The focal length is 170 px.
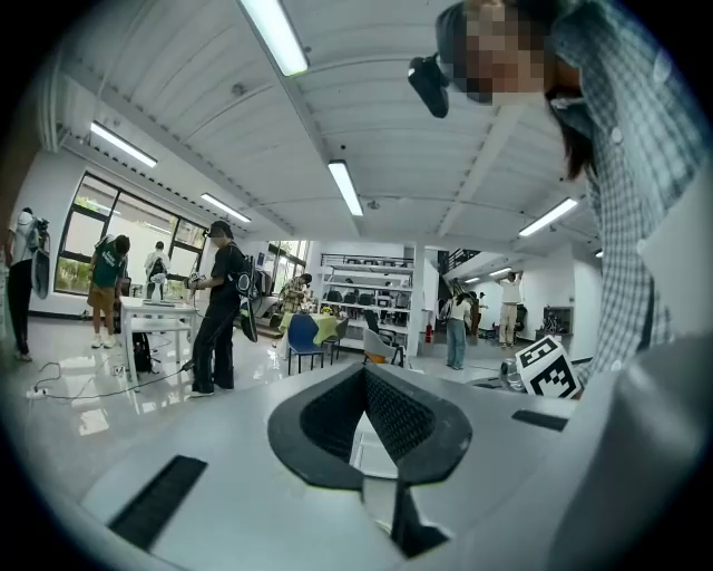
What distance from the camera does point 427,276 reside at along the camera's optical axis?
215.56 inches

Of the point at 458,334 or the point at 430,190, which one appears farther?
the point at 458,334

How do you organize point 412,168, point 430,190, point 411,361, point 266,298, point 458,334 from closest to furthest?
point 412,168 < point 430,190 < point 458,334 < point 411,361 < point 266,298

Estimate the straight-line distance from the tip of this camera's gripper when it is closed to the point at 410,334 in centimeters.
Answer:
347.8

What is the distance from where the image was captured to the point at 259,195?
108.58 inches

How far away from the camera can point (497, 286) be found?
15.136ft

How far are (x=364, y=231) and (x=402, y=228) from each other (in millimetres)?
946

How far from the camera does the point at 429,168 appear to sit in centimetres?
189.9

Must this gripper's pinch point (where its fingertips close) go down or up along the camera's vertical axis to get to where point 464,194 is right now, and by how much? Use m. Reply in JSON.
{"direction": "up", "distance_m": 1.382}

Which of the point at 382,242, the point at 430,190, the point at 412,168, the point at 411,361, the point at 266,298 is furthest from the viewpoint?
the point at 266,298

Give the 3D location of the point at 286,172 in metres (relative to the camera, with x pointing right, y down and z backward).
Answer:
(-1.121, -1.694, -2.149)

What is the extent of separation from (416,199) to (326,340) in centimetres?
271.9

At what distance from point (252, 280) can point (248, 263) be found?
0.560ft

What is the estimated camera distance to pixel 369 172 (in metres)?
2.136

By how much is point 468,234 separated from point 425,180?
83.67 inches

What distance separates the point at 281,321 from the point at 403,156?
3053 millimetres

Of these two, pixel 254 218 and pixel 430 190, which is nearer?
pixel 430 190

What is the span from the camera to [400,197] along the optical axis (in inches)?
98.56

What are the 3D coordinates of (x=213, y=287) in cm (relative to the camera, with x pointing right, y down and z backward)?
(-137.1, 2.8, -126.7)

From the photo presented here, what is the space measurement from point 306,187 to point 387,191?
1341mm

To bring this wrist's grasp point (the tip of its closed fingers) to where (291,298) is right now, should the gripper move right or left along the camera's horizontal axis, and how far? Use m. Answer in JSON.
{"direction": "left", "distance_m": 1.211}

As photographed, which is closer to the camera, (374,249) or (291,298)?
(291,298)

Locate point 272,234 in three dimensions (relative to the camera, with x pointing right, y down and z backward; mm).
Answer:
(-2543, -1420, -4400)

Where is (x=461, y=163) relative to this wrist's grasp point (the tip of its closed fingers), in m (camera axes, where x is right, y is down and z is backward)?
(1.266, -1.583, -1.557)

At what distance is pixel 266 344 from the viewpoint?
305.3cm

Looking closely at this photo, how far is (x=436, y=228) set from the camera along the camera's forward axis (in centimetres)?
351.8

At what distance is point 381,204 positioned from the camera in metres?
2.932
